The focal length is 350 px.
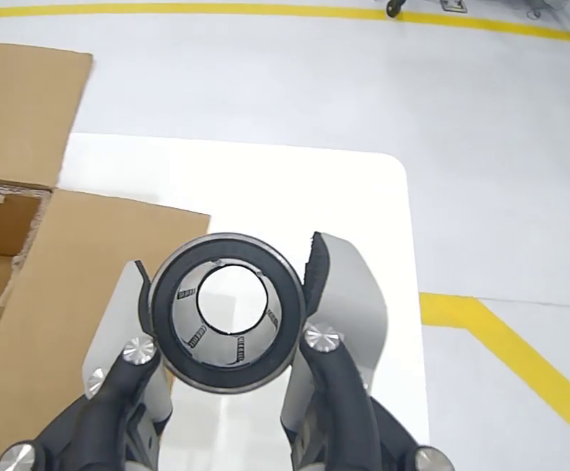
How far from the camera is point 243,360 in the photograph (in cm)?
9.8

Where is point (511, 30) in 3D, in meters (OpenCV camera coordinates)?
(1.144, -1.038, 1.860)

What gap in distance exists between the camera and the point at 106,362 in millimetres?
81

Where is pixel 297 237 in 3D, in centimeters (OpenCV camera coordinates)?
(1.2, 0.3, 41.7)

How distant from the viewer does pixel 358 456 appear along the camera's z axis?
0.208 feet

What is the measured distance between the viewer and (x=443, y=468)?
0.07 metres

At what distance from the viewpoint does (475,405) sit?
2.952 ft

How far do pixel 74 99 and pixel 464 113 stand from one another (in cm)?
158.6

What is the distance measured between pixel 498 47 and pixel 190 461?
7.113ft

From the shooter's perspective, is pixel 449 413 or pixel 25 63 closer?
pixel 25 63

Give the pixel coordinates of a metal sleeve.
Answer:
(182,328)

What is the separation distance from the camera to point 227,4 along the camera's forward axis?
1781mm

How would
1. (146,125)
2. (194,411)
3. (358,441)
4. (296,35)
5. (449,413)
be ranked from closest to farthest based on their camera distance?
(358,441) < (194,411) < (449,413) < (146,125) < (296,35)

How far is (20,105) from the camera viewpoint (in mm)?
249

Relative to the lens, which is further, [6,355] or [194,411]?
[194,411]

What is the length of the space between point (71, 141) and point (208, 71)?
121.0 centimetres

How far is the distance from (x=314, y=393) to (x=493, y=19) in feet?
7.89

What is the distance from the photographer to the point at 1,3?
66.98 inches
